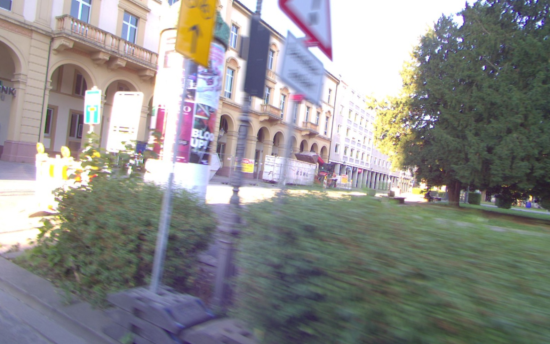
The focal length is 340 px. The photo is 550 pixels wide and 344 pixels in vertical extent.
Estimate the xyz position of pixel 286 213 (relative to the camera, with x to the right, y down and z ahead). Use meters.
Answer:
(0.37, 1.23, 10.47)

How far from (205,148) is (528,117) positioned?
1363 centimetres

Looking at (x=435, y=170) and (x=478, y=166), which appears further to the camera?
(x=435, y=170)

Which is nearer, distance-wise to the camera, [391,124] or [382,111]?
[391,124]

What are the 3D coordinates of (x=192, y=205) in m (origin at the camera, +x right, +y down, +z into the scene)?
(-0.97, 0.38, 4.11)

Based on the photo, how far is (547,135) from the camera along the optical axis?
1257 cm

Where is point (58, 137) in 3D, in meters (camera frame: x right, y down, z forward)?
(-14.97, -2.34, 24.72)

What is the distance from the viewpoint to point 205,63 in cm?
285

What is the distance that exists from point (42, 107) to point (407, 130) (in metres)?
26.5

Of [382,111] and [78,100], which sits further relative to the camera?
[382,111]

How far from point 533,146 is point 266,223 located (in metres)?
11.6

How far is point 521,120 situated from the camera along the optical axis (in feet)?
43.5

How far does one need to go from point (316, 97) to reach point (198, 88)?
17.4ft

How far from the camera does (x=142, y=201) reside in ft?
11.7

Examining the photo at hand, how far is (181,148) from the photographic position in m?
7.14

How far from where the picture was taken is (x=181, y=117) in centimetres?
714

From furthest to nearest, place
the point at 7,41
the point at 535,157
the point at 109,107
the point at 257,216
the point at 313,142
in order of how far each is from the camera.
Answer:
the point at 313,142
the point at 109,107
the point at 7,41
the point at 535,157
the point at 257,216

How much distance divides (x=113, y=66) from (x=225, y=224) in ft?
62.0

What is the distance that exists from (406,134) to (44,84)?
26210 millimetres

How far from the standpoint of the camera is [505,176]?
14181mm

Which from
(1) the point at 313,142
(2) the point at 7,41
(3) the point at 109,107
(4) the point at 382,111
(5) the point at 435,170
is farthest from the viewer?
(1) the point at 313,142

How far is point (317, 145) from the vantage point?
5043 centimetres

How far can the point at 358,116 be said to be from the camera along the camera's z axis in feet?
200
